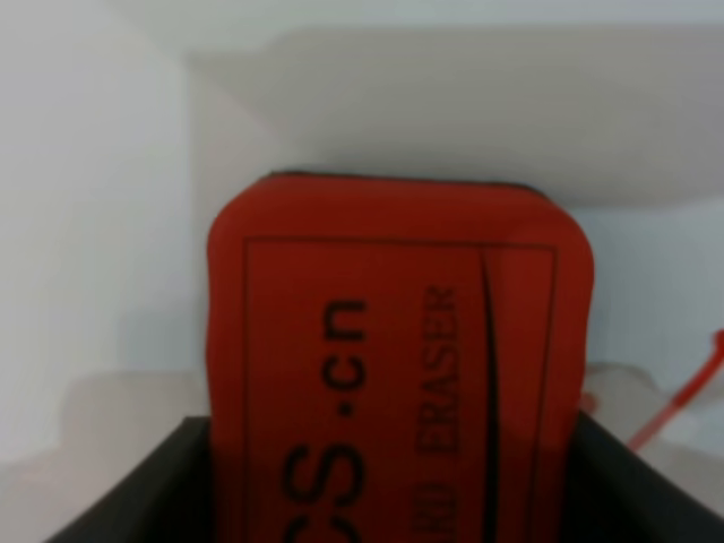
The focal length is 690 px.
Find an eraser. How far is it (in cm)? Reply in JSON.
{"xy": [397, 362], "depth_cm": 11.3}
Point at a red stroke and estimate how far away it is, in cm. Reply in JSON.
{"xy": [679, 402], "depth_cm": 15.3}
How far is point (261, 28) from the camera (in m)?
0.13
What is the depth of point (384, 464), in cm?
11.6
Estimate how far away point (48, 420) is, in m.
0.15
